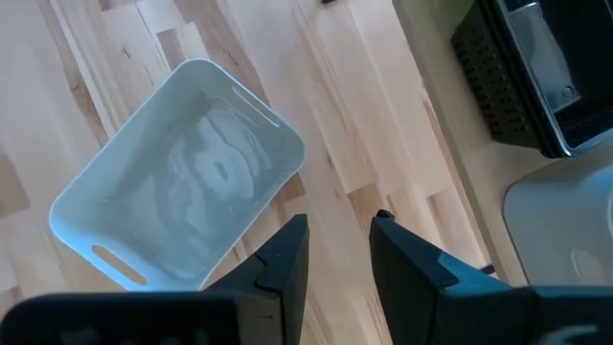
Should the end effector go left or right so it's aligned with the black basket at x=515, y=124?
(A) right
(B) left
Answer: A
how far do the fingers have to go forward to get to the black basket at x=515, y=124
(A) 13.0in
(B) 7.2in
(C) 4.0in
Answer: C
